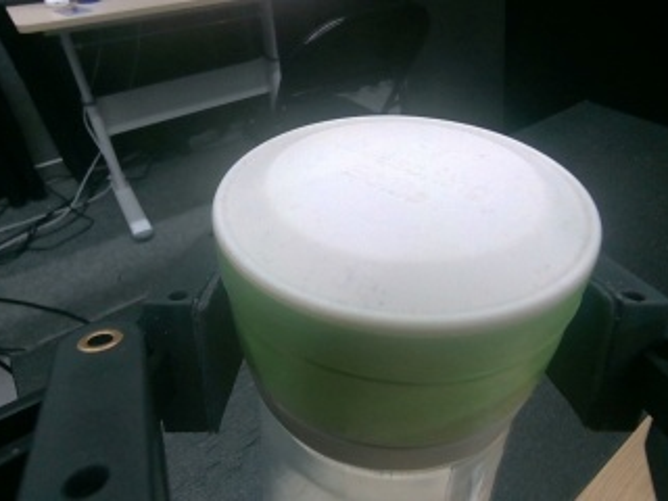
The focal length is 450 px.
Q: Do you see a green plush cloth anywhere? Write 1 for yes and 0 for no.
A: 0
